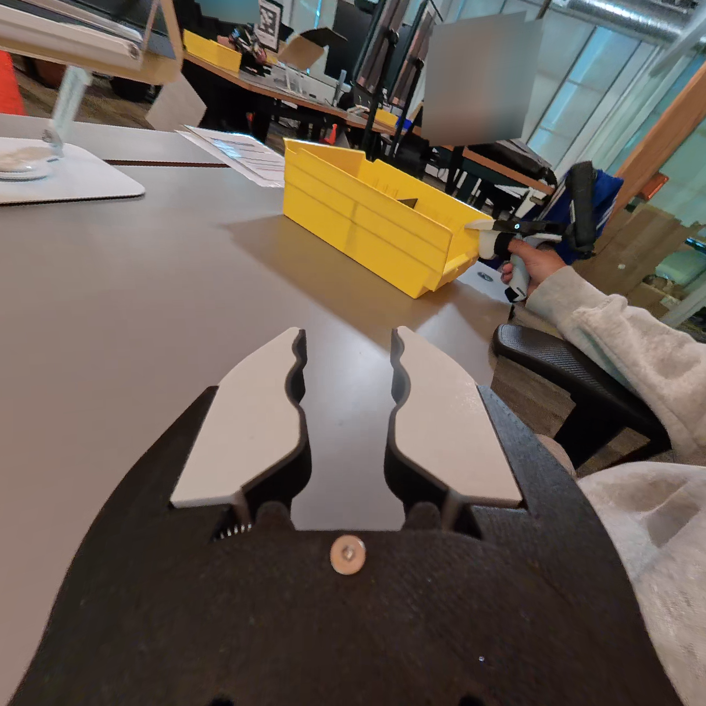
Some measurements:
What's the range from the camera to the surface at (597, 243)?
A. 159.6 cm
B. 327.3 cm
B
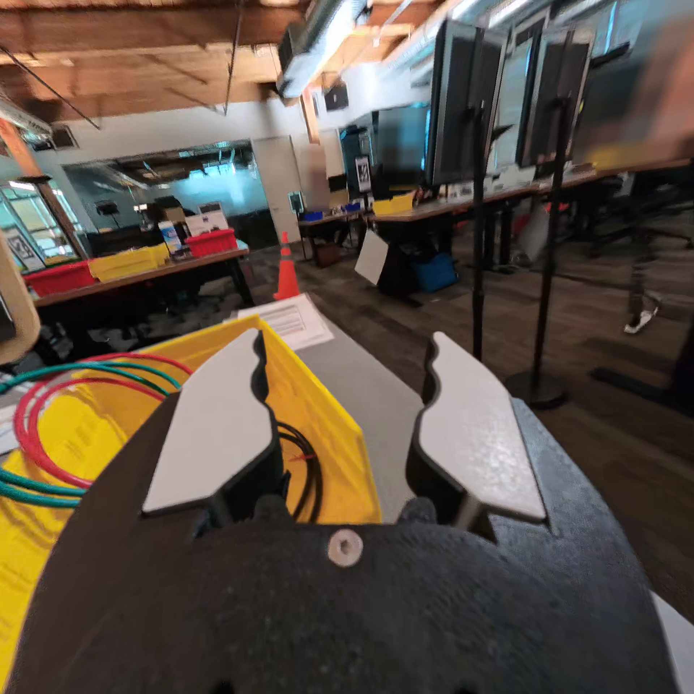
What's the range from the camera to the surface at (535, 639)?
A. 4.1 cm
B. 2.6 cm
A
